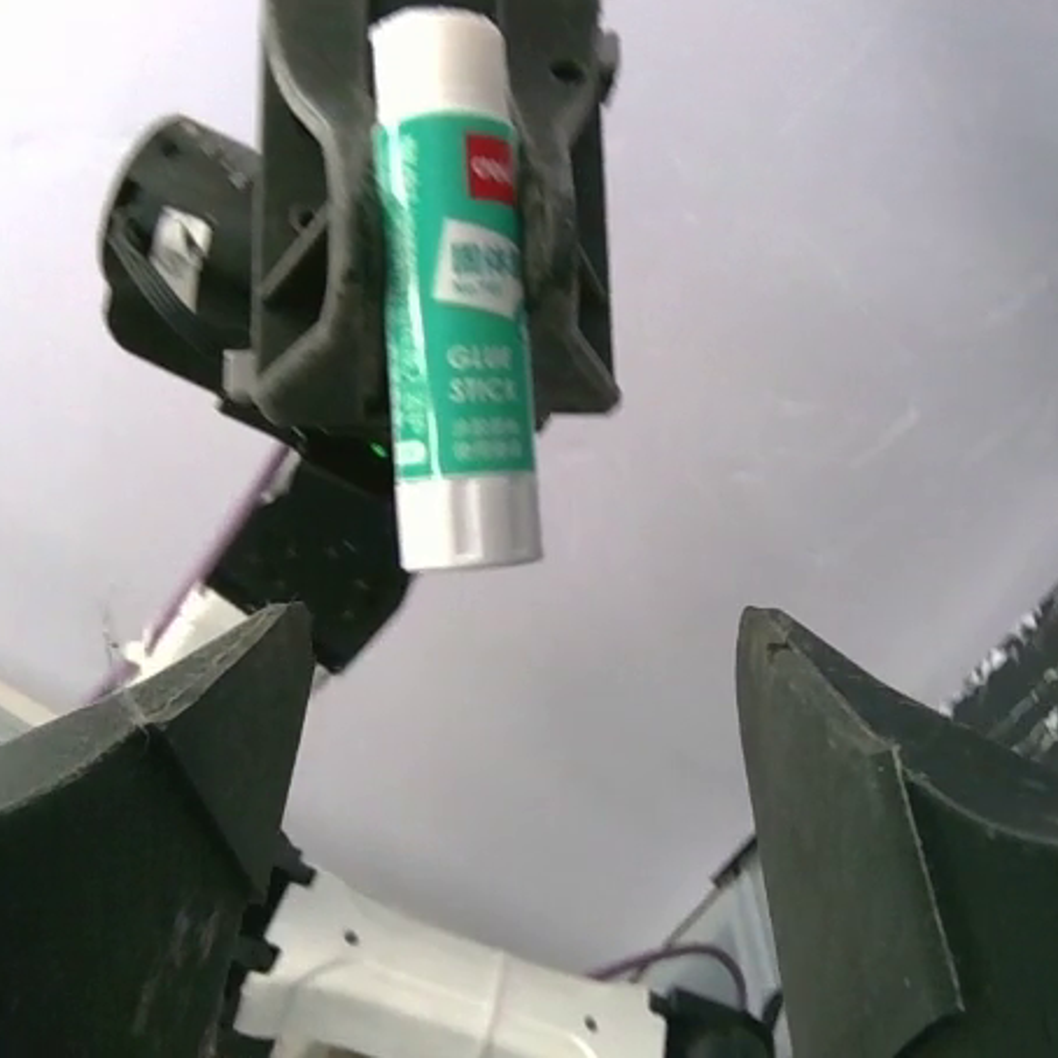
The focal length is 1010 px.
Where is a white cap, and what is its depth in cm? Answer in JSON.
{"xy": [434, 45], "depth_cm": 13.2}
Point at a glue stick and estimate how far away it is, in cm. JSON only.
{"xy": [448, 143], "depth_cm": 13.0}
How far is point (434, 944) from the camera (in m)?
0.480
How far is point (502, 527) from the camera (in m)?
0.129
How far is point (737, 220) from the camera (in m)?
0.656
